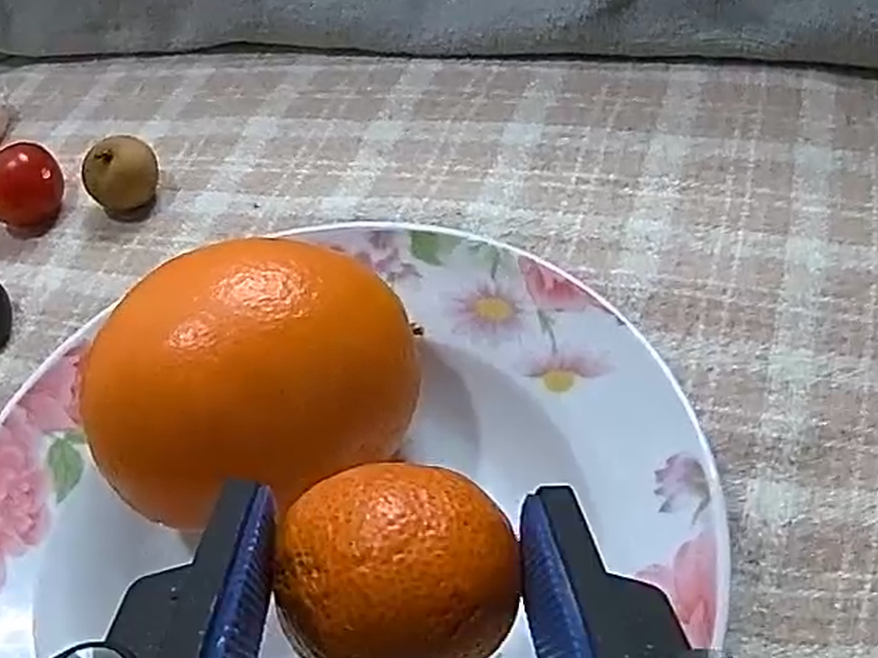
the large orange located at (270, 362) how wide
a) 2.1 inches
b) 3.9 inches
c) 1.1 inches
a
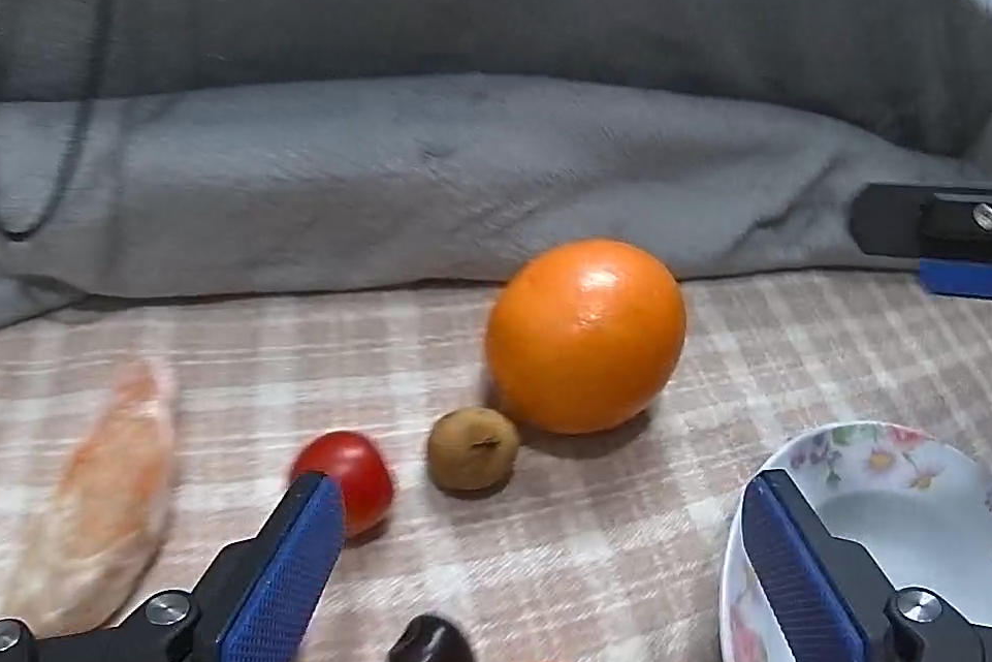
the small brown fruit located at (473, 445) how wide
a) 0.3 inches
b) 1.1 inches
c) 0.5 inches
b
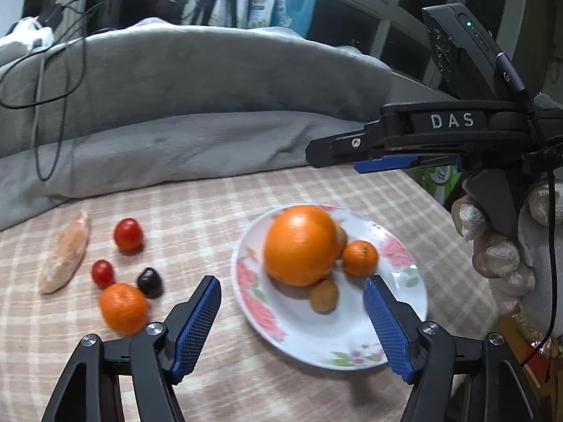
the brown fruit located at (322, 297) how wide
a) 0.2 inches
b) 0.5 inches
c) 1.0 inches
d) 2.0 inches
c
